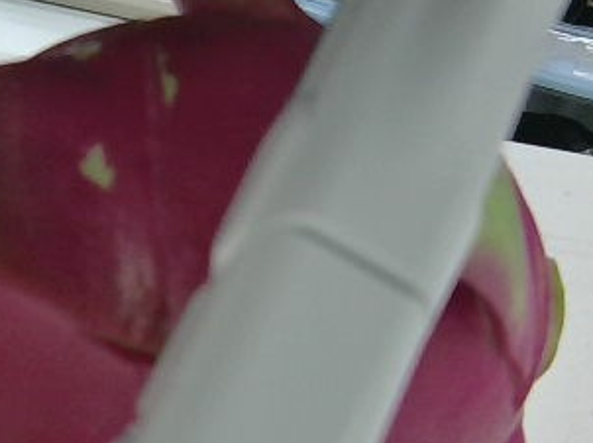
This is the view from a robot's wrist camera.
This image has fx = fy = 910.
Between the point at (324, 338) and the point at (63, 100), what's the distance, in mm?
approx. 50 mm

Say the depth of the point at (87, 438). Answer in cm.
approx. 11.4 cm

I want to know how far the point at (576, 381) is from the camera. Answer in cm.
approx. 28.4 cm

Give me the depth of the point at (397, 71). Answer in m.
approx. 0.068 m

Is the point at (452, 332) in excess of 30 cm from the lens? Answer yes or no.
no

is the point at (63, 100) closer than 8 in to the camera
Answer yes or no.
yes

